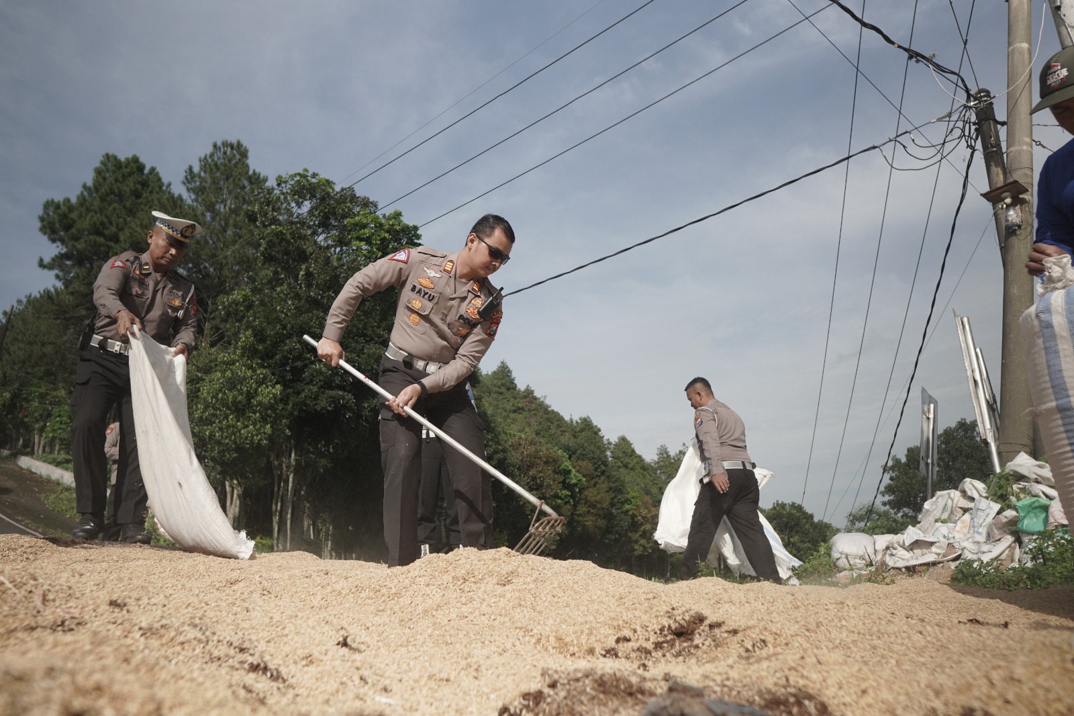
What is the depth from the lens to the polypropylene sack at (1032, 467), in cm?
524.2
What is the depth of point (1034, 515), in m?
4.770
